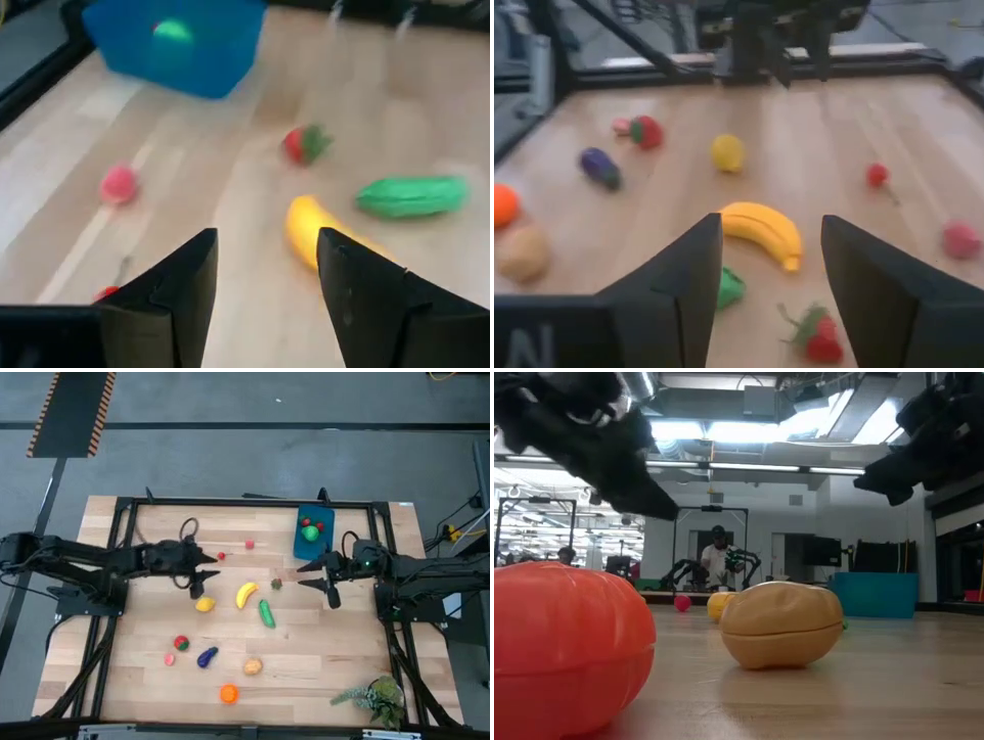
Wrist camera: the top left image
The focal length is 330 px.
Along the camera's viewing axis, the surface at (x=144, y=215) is 26.9 centimetres out.
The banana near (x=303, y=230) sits 24.0 centimetres from the camera.
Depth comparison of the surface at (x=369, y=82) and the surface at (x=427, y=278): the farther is the surface at (x=369, y=82).
